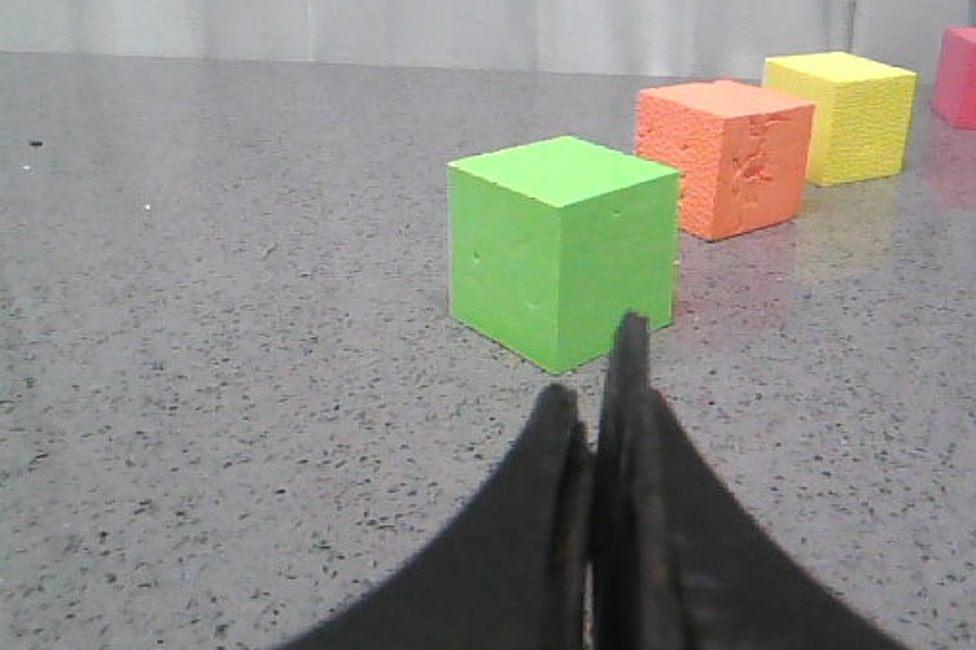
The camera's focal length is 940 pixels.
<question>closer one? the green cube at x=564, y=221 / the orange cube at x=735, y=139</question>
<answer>green cube</answer>
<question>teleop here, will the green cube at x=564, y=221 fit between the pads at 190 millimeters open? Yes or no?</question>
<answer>yes</answer>
